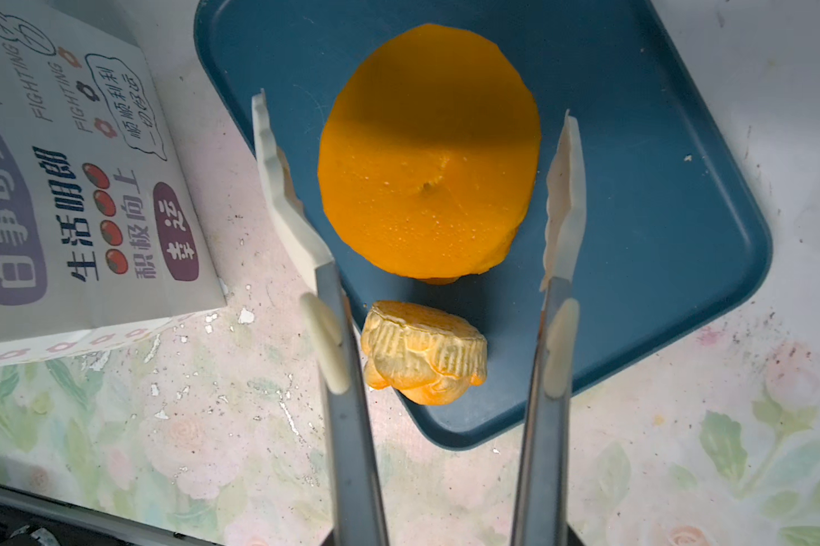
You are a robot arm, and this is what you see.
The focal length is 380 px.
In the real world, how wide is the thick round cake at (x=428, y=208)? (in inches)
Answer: It measures about 4.4 in.
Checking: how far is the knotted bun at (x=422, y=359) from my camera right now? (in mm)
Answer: Approximately 222 mm.
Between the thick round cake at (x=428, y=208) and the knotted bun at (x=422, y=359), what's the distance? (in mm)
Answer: ~80 mm
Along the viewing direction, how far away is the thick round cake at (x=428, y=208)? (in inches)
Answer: 7.7 in from the camera.
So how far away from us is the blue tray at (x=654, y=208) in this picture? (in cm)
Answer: Approximately 25.5 cm.
